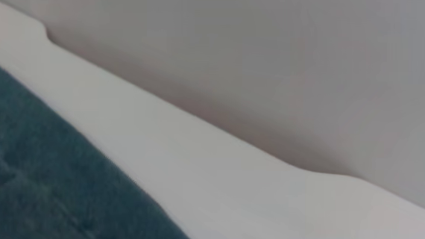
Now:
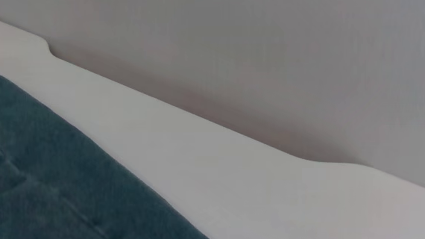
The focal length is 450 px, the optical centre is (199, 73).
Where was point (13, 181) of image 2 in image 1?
[3, 179]
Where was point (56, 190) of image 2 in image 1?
[46, 189]
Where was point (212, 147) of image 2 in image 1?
[209, 150]
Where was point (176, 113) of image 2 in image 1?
[173, 112]
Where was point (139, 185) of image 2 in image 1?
[133, 189]
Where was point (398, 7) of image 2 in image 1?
[410, 21]
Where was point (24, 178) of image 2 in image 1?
[14, 175]
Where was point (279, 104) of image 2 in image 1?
[280, 109]
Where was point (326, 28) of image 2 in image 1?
[334, 37]
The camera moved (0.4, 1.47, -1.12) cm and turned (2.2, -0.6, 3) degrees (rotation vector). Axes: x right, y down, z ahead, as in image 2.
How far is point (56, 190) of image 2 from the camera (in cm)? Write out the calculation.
Match in image 1: (46, 189)
Lens distortion: small
Without the rotation = (46, 189) rotated by (-2.2, 0.6, -3) degrees = (56, 215)
Shift in y = 215 − 190 = 25 px
Pixels from centre = 215 − 73 = 142 px
Depth = (focal length × move down − pixels from centre × move ahead) ÷ shift = (450 × 1.47 − 142 × (-1.12)) ÷ 25 = (661.5 − (-159.04)) ÷ 25 = 820.54 ÷ 25 = 32.8 cm
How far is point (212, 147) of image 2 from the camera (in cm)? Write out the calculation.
Match in image 1: (209, 150)
Lens distortion: small
Without the rotation = (209, 150) rotated by (-2.2, 0.6, -3) degrees = (218, 167)
Shift in y = 167 − 147 = 20 px
Pixels from centre = 167 − 73 = 94 px
Depth = (focal length × move down − pixels from centre × move ahead) ÷ shift = (450 × 1.47 − 94 × (-1.12)) ÷ 20 = (661.5 − (-105.28)) ÷ 20 = 766.78 ÷ 20 = 38.3 cm
